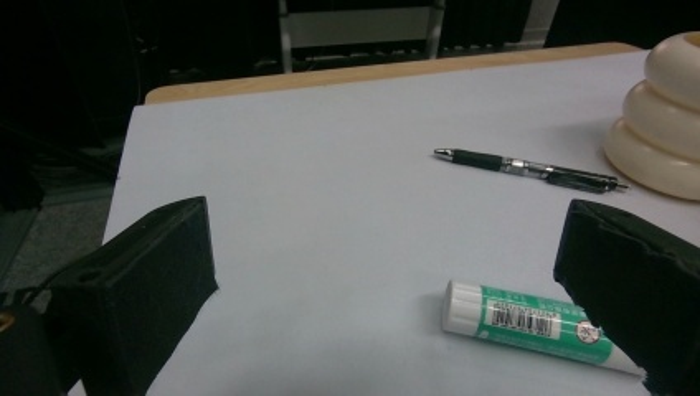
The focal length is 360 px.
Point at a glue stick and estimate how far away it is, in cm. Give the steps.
Pixel: (543, 325)
Edge pixels: (540, 350), (552, 300)
Apparent size = √((552 − 540)² + (350 − 300)²) = 51 px
Actual size ≈ 2.4 cm
Distance = focal length × actual size / apparent size = 360 × 2.4 / 51 = 16.9 cm
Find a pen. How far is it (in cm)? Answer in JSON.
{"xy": [590, 182], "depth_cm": 27.3}
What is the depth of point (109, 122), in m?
1.286
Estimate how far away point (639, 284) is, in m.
0.071
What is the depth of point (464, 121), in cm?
35.6
